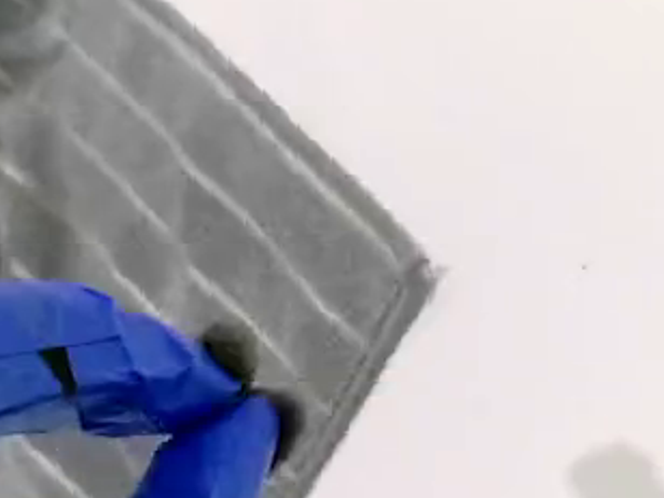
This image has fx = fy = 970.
Find the depth of the surface at (149, 5). A rough figure will do. -> About 0.33 m
Report the depth value at the surface at (143, 100). A rough figure will do. -> About 0.33 m
How far is the surface at (576, 412) from where the picture was taken? A rough figure will do. -> About 0.23 m
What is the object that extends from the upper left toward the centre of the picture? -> It is a grey cloth with pale stripes, which appears to be a towel.
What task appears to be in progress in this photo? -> Handling a cloth, possibly folding it
Can you tell me whether the towel at (74, 227) or the surface at (518, 272) is closer to the camera? -> The surface at (518, 272)
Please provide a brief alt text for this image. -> Blue gripper fingers at a striped grey cloth on a white surface
